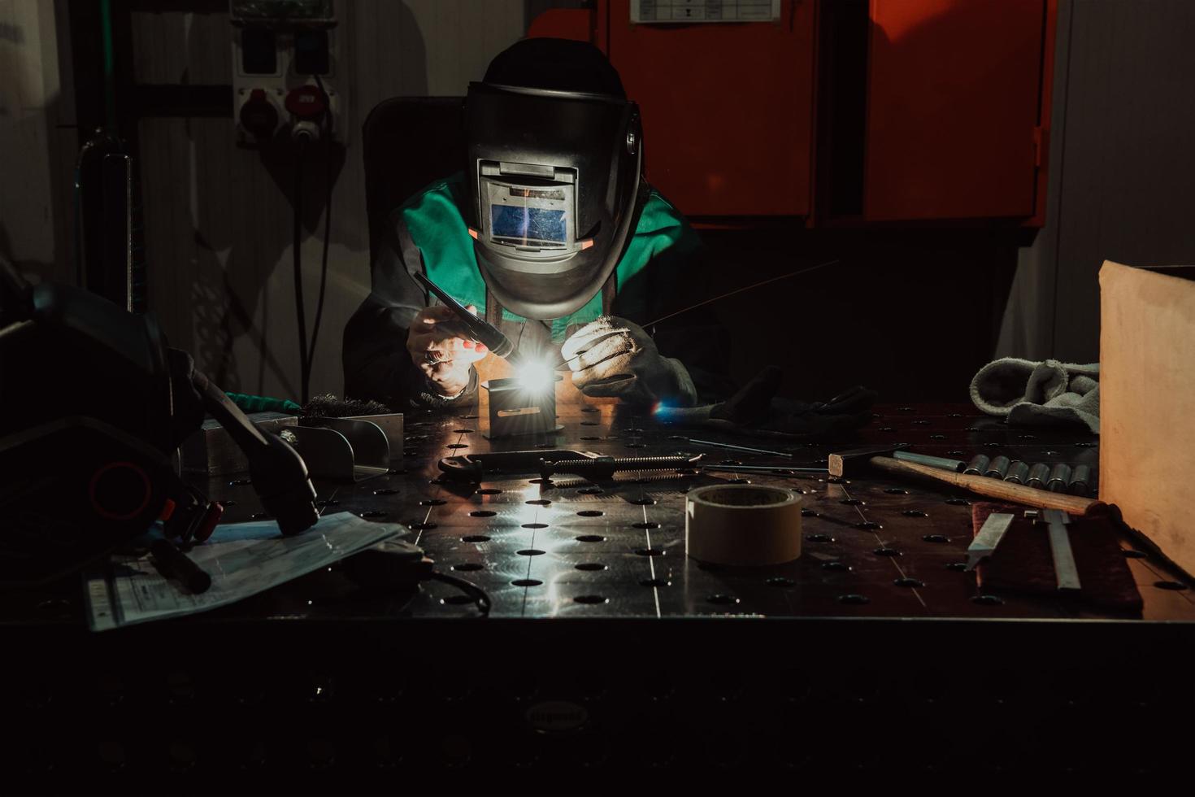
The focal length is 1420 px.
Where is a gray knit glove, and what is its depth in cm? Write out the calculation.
Position in the image: (1039, 392)
Endpoints: (971, 386), (1098, 397)
Span in the image = √((1098 − 971)² + (397 − 386)²) = 127 px
Actual span ≈ 15.4 cm
Distance = focal length × actual span ÷ span in the image = 1420 × 15.4 ÷ 127 = 172.2 cm
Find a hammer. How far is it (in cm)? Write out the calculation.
Position in the image: (953, 476)
Endpoints: (831, 455), (1098, 506)
Span in the image = √((1098 − 831)² + (506 − 455)²) = 272 px
Actual span ≈ 26.6 cm
Distance = focal length × actual span ÷ span in the image = 1420 × 26.6 ÷ 272 = 138.9 cm
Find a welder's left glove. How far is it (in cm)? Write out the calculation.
Position in the image: (625, 364)
Endpoints: (566, 341), (696, 396)
Span in the image = √((696 − 566)² + (396 − 341)²) = 141 px
Actual span ≈ 17.2 cm
Distance = focal length × actual span ÷ span in the image = 1420 × 17.2 ÷ 141 = 173.2 cm
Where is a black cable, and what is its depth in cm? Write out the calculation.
Position in the image: (325, 226)
Endpoints: (304, 400), (318, 76)
Span in the image = √((318 − 304)² + (400 − 76)²) = 324 px
Actual span ≈ 59.6 cm
Distance = focal length × actual span ÷ span in the image = 1420 × 59.6 ÷ 324 = 261.2 cm
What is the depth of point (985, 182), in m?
2.336
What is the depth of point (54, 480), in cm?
107.0
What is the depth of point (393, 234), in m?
2.094
